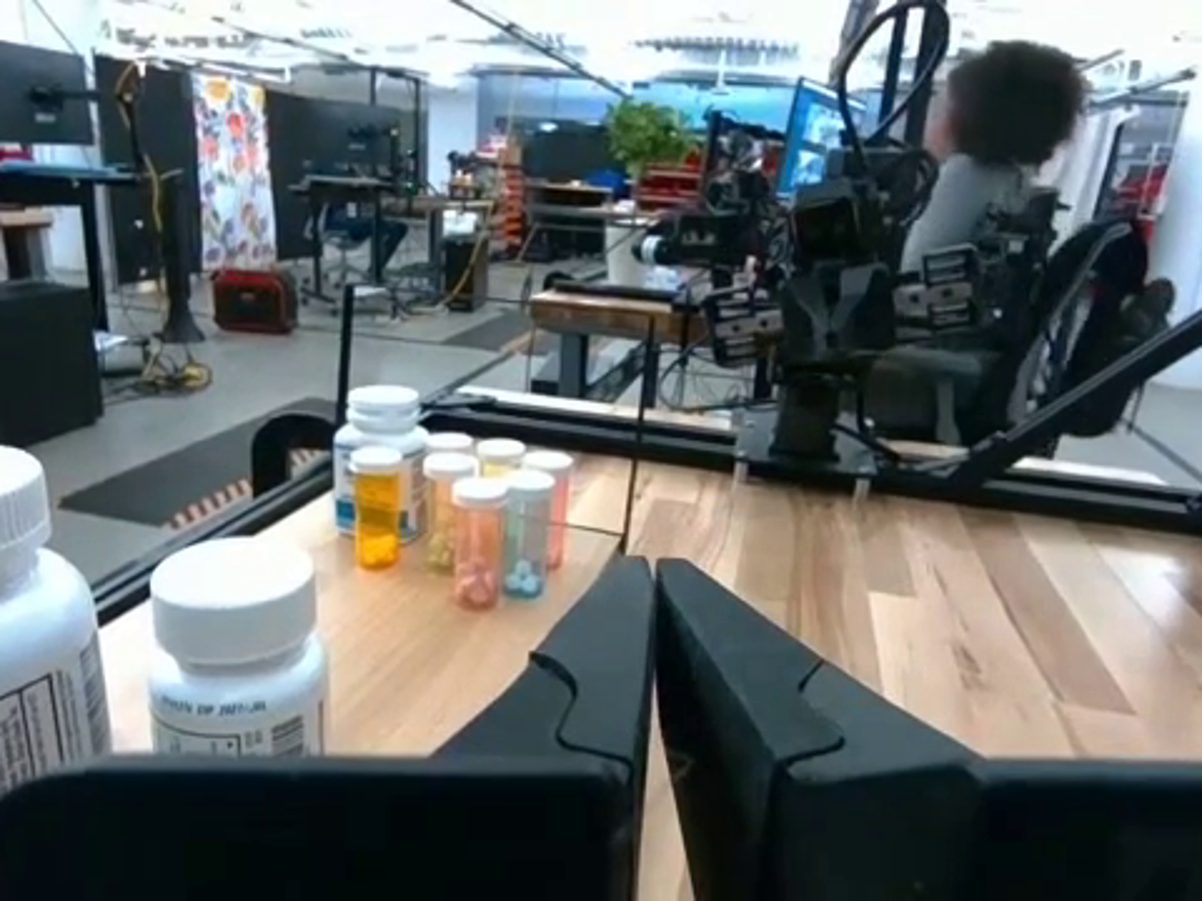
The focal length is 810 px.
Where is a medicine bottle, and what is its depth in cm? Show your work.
Location: (239, 666)
Opposite edges: (159, 646), (321, 646)
Size in pixels = 321 - 159 = 162 px
Actual size ≈ 4.6 cm
Distance from the camera = focal length × actual size / size in pixels = 810 × 4.6 / 162 = 23.0 cm
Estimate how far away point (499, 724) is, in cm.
6.1
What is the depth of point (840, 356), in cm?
71.2
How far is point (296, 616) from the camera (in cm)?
24.2
